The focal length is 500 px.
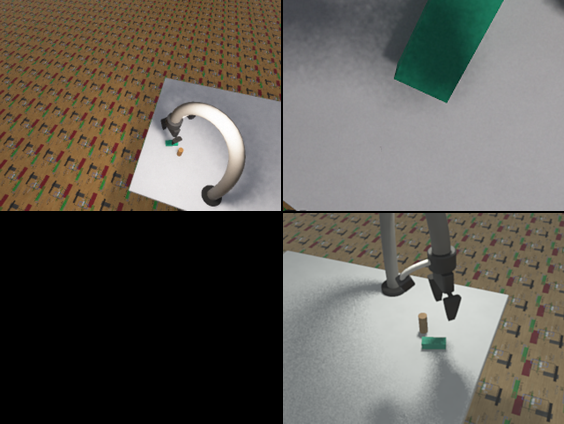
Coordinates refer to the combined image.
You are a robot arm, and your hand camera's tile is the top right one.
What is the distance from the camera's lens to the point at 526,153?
0.905 ft

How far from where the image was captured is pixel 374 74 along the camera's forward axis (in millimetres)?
260

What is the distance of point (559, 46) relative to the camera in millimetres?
251

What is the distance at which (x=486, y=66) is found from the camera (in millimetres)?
256

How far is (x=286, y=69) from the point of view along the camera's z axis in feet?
0.855

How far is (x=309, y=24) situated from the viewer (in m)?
0.251

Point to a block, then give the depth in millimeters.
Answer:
[456, 16], 224 millimeters
